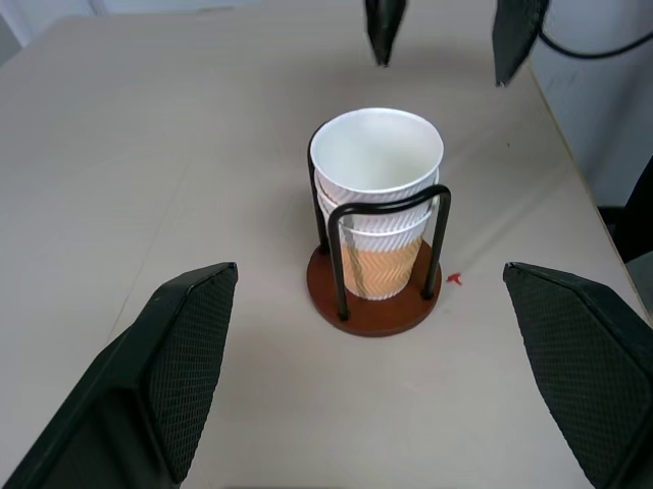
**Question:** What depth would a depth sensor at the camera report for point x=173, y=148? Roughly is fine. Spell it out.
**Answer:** forty-three centimetres

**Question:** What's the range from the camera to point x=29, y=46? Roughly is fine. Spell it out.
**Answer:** sixty-three centimetres

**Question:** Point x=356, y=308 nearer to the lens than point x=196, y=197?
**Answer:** yes

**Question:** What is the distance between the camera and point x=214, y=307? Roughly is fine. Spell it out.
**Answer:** nine centimetres

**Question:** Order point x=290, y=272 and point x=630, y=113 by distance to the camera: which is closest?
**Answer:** point x=290, y=272

